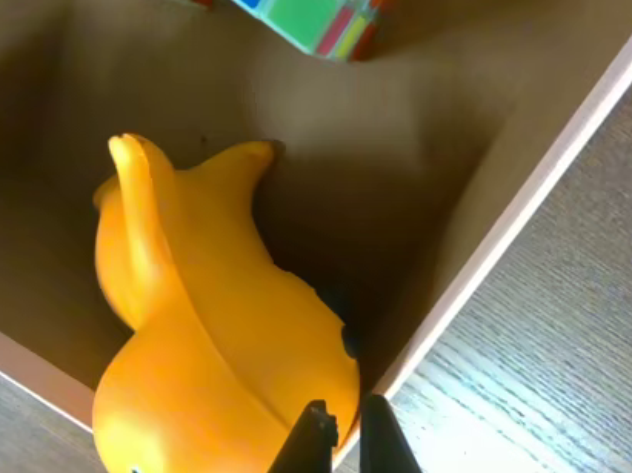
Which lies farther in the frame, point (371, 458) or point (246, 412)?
point (246, 412)

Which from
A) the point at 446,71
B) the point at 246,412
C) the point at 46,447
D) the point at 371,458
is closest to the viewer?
the point at 371,458

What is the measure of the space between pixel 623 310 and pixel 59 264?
9.10 inches

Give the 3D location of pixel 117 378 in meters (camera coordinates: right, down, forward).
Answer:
(-0.053, 0.038, 0.135)

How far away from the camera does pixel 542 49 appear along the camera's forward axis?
18.0cm

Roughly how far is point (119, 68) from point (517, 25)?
16.6 cm

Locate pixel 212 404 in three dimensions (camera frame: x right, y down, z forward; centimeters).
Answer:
(-2.6, 4.3, 12.6)

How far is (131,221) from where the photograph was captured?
15.1 cm

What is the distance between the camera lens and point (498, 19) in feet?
0.59

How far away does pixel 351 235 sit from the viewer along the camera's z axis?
0.22 meters

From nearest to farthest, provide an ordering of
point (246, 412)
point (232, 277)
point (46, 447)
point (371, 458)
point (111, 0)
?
point (371, 458), point (246, 412), point (232, 277), point (111, 0), point (46, 447)

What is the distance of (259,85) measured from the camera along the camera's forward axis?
0.21 meters

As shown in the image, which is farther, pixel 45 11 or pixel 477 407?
pixel 477 407

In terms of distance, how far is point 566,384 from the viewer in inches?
8.50

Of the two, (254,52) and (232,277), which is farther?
(254,52)

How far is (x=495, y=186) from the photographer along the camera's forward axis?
13.3 cm

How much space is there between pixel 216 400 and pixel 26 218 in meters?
0.14

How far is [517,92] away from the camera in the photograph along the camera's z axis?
18.6cm

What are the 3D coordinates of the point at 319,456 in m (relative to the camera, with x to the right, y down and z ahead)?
(0.001, 0.032, 0.073)

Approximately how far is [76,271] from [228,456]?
11.9cm

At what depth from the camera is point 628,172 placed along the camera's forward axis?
18.5 centimetres

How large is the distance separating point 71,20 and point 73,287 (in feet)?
0.38

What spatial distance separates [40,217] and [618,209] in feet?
0.80
